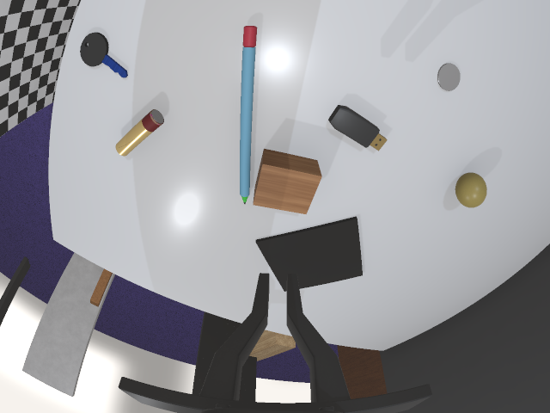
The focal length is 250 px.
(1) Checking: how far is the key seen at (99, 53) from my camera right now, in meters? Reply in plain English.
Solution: The camera depth at the key seen at (99, 53) is 0.131 m.
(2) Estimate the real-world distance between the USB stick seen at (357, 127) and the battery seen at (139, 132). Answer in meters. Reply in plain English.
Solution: Measured point to point, the USB stick seen at (357, 127) and the battery seen at (139, 132) are 0.166 m apart.
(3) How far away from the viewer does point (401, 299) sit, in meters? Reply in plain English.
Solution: The depth of point (401, 299) is 0.370 m.
